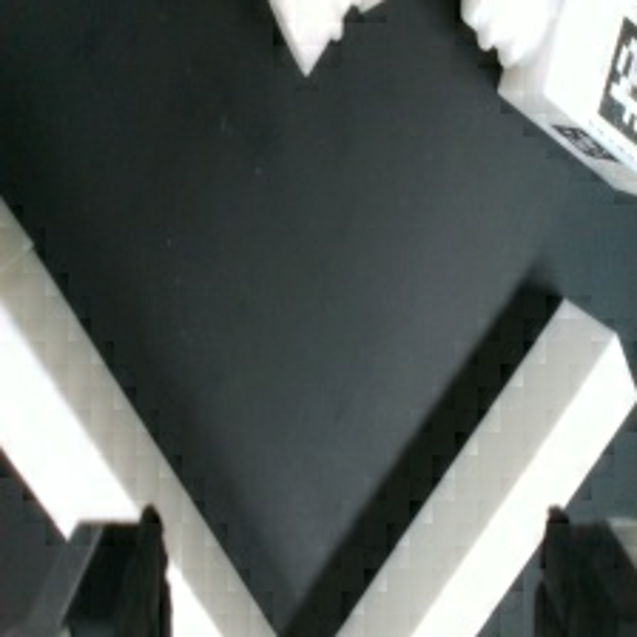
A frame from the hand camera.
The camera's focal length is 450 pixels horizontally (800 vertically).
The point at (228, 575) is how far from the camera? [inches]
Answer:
about 7.2 inches
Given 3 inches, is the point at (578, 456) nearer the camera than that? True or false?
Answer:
false
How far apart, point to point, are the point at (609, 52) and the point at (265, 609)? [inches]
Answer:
about 7.0 inches
